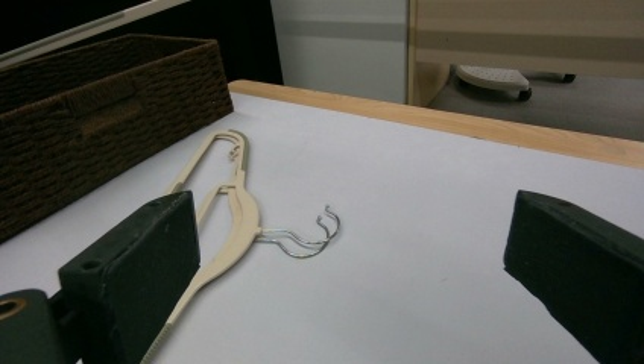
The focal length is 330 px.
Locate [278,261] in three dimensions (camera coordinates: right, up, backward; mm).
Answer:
(-39, -73, -300)

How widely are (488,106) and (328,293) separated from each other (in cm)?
172.2

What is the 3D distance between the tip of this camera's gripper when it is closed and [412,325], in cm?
16.9

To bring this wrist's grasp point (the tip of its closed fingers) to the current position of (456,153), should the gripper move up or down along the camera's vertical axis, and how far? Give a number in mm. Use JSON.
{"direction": "up", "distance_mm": 40}

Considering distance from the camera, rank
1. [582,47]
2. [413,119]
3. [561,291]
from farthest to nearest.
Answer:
[582,47] > [413,119] > [561,291]

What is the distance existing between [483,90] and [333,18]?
3.063ft

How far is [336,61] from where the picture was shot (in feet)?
5.428

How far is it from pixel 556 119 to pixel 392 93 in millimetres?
761

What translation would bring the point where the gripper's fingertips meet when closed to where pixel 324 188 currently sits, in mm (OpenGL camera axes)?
(-6, -2, -262)

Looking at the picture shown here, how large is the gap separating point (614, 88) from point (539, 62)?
81.0cm

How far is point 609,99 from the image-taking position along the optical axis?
5.202ft

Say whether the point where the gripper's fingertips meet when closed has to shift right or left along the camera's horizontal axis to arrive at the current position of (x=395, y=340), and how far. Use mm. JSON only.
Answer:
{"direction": "right", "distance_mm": 43}

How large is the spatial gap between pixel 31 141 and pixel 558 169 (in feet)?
1.872

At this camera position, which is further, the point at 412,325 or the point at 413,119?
the point at 413,119

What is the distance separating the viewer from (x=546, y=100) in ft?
5.433

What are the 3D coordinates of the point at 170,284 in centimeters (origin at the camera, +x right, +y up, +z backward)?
(-3.6, -2.4, -7.8)

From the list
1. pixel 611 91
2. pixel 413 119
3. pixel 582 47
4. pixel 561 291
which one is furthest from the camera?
pixel 611 91

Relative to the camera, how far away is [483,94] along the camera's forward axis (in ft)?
5.873

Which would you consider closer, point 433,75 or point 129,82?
point 129,82

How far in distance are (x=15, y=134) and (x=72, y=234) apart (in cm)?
12.0

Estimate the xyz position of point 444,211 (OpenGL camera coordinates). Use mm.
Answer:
(120, -29, -323)

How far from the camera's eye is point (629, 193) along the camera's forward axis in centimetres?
30.8

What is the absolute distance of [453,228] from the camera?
11.99 inches

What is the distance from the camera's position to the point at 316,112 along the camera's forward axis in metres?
0.530

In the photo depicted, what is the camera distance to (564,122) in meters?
1.492

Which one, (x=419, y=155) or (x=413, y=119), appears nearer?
(x=419, y=155)

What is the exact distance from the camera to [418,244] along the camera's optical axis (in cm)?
29.5
